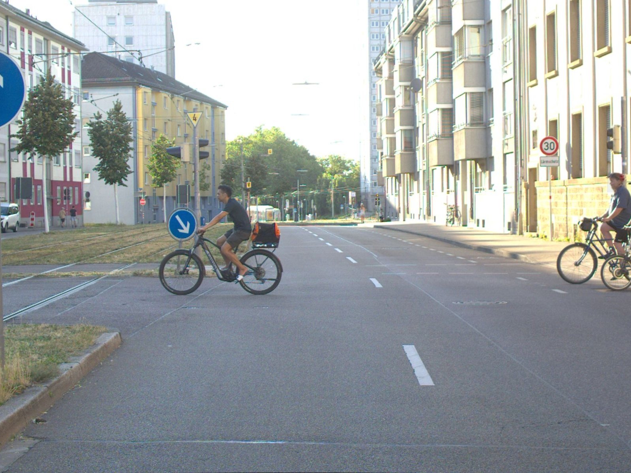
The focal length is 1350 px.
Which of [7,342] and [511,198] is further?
[511,198]

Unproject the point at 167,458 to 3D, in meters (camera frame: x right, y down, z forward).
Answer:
(-0.87, 1.30, 7.97)

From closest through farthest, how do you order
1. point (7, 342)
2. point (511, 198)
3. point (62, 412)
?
point (62, 412) → point (7, 342) → point (511, 198)

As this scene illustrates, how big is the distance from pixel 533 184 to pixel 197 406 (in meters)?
38.9

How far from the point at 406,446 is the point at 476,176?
55.6m

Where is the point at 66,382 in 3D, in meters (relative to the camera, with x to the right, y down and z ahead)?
(-1.84, 1.07, 9.97)

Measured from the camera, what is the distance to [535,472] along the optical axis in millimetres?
7763

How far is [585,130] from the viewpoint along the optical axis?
40.5 metres

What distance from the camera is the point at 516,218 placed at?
51739mm

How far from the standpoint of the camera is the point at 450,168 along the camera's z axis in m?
72.0

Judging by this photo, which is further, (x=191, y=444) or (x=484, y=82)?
(x=484, y=82)

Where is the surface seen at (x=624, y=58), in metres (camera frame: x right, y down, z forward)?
(8.16, -4.68, 35.93)

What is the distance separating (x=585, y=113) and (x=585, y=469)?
33.5 metres

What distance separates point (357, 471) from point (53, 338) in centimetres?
625

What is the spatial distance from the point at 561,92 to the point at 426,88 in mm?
35778

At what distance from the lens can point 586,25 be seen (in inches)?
1592

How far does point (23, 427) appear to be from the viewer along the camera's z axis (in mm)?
8674

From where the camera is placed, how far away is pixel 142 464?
774 centimetres

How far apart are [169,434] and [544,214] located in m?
39.5

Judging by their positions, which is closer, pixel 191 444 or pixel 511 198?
pixel 191 444

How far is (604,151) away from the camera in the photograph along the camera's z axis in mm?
37970

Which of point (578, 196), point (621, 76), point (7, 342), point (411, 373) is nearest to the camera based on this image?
point (411, 373)

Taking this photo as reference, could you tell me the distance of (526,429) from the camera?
9154mm
